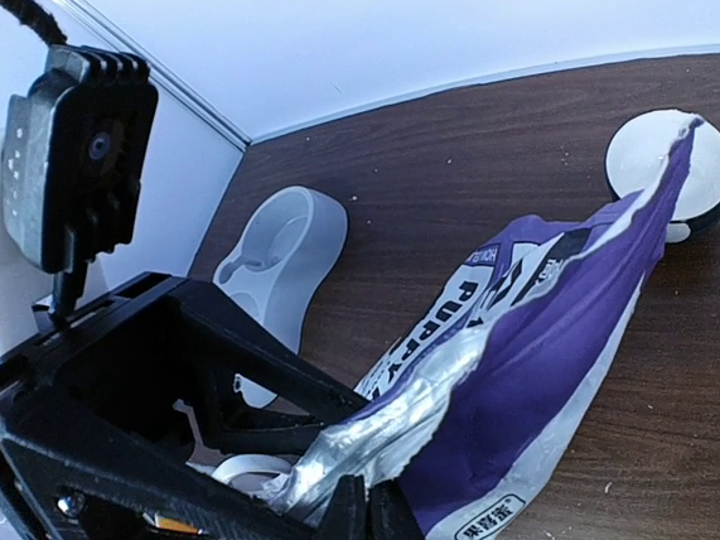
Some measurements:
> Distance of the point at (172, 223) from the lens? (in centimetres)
76.6 cm.
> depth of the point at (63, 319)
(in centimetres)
11.2 cm.
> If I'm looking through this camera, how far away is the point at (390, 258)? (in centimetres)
48.0 cm.
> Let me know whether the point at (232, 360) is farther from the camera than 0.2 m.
No.
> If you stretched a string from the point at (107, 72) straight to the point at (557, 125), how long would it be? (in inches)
18.0 in.
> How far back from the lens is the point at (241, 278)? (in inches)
21.4 in.
